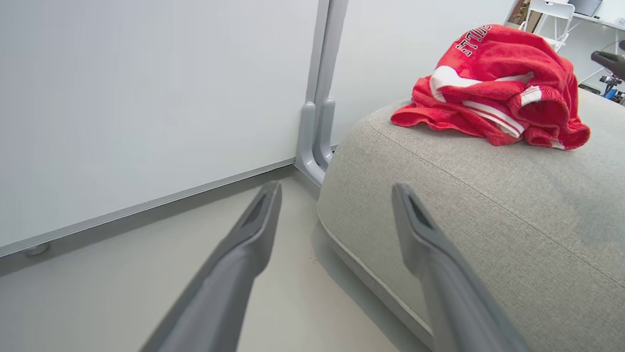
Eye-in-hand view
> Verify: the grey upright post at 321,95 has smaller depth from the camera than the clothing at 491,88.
no
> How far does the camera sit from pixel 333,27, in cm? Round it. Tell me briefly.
Measured from the camera, pixel 333,27 is 61 centimetres away.
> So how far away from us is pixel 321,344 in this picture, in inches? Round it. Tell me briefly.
Looking through the camera, pixel 321,344 is about 18 inches away.
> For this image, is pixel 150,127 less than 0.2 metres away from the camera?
no
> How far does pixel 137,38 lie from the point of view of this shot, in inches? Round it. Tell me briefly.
Pixel 137,38 appears at a camera distance of 16 inches.
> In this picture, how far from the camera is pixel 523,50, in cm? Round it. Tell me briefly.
In this image, the depth of pixel 523,50 is roughly 34 centimetres.
